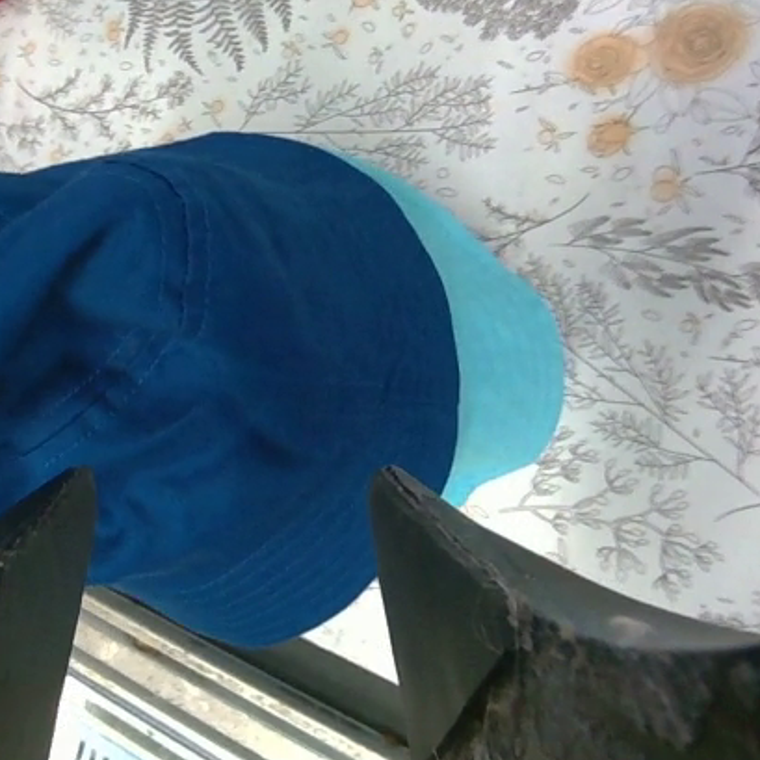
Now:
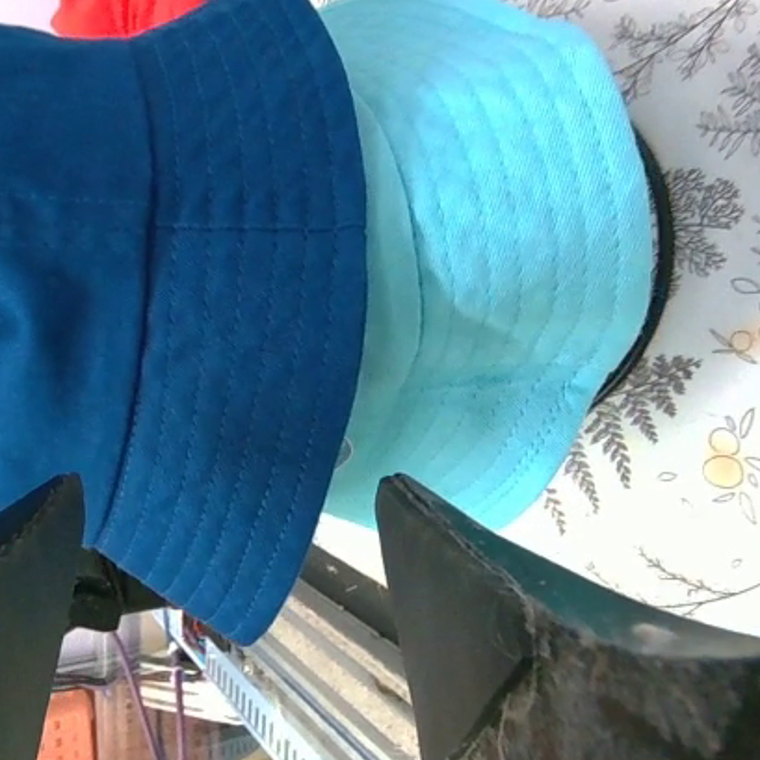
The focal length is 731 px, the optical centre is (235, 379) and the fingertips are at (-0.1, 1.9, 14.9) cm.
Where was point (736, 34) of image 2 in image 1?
[512, 256]
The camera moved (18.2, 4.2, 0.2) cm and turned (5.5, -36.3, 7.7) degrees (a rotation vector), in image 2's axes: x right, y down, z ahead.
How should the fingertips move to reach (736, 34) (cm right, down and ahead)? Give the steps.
In image 1: (512, 256)
Lens distortion: small
With the camera's turn undone = (512, 256) rotated by (-5.5, 36.3, -7.7) degrees = (1304, 165)
Disparity in x = 1304 - 736 = 568 px
Pixels from centre = 1304 - 235 = 1069 px
Depth = (focal length · move right - pixels from centre · move ahead) / disparity = (731 · 18.2 - 1069 · 0.2) / 568 = (13304.2 - 213.8) / 568 = 13090.4 / 568 = 23.0 cm
Right of the camera ≈ 16.0 cm
Down from the camera ≈ -11.1 cm
Offset = (right, down, depth) - fingertips = (16.0, -11.1, 23.0) - (-0.1, 1.9, 14.9) = (16.1, -13.0, 8.1) cm
Between the fingers? no
